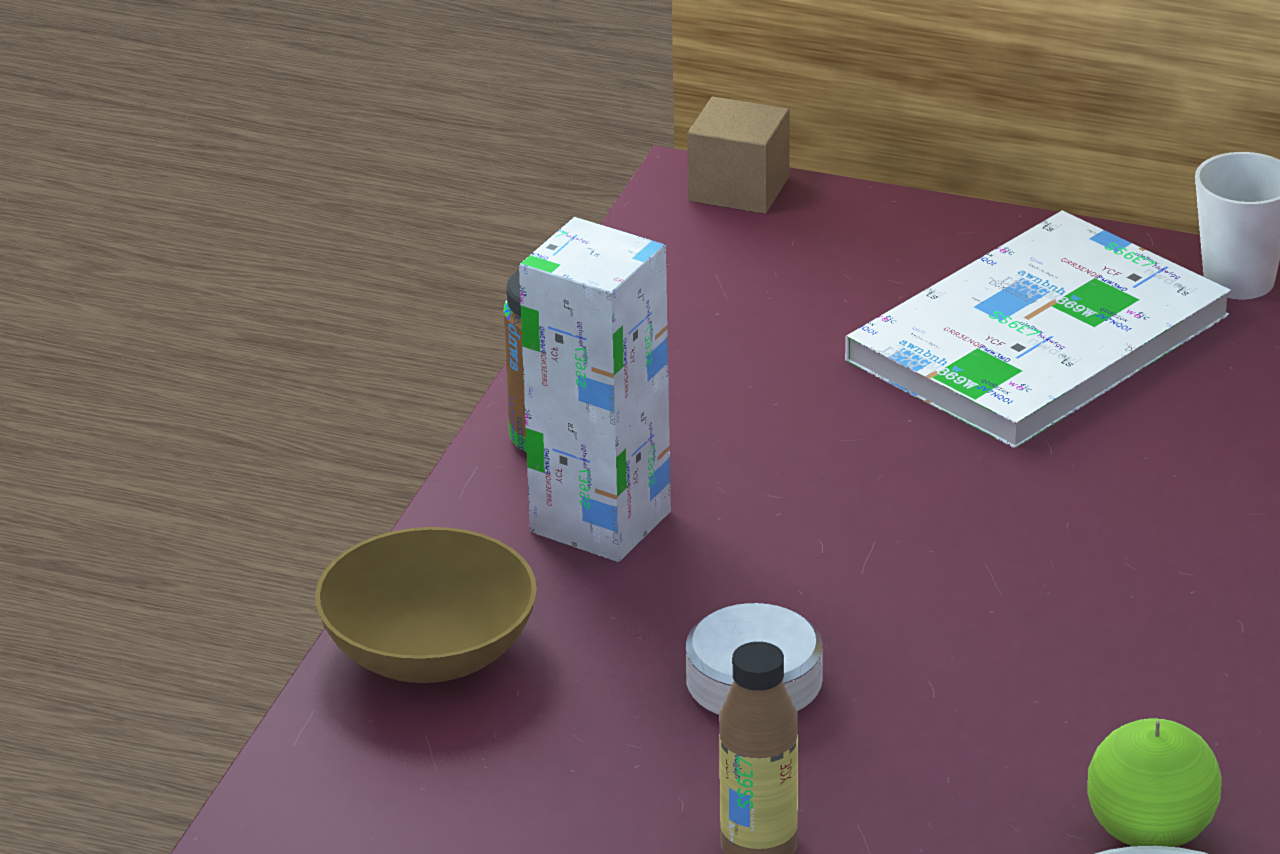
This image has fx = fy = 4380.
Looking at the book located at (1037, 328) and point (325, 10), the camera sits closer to the book located at (1037, 328).
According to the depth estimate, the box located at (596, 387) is 278 centimeters from the camera.
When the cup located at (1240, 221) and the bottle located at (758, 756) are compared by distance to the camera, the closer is the bottle.
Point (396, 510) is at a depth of 412 centimeters.
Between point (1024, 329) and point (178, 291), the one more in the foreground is point (1024, 329).
